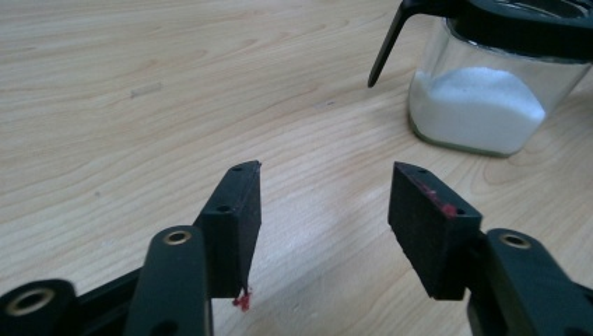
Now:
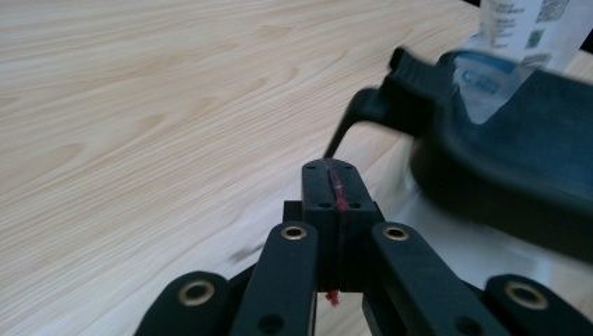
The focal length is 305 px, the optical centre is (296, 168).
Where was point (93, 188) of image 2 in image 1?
[219, 70]
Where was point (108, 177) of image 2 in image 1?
[227, 65]
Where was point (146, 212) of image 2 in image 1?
[254, 82]
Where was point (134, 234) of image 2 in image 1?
[250, 91]
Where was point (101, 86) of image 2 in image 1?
[211, 23]
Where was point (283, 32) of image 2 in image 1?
[335, 0]
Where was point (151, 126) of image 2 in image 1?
[249, 44]
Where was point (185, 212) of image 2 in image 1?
[279, 84]
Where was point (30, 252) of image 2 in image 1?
[190, 94]
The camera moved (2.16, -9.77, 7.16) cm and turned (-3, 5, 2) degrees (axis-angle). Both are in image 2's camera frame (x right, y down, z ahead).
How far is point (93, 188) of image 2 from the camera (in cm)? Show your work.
Same point in image 1: (219, 70)
Lens distortion: small
With the camera's turn undone = (219, 70) rotated by (3, -5, -2) degrees = (184, 52)
Disparity in y = 52 - 188 = -136 px
Pixels from centre = 52 - 168 = -116 px
Depth = (focal length * move down - pixels from centre * move ahead) / disparity = (305 * (-9.77) - (-116) * 7.16) / (-136) = (-2979.85 - (-830.56)) / (-136) = -2149.29 / (-136) = 15.8 cm
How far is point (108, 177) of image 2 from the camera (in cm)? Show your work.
Same point in image 1: (227, 65)
Lens distortion: small
With the camera's turn undone = (227, 65) rotated by (3, -5, -2) degrees = (193, 47)
Disparity in y = 47 - 177 = -130 px
Pixels from centre = 47 - 168 = -121 px
Depth = (focal length * move down - pixels from centre * move ahead) / disparity = (305 * (-9.77) - (-121) * 7.16) / (-130) = (-2979.85 - (-866.36)) / (-130) = -2113.49 / (-130) = 16.3 cm
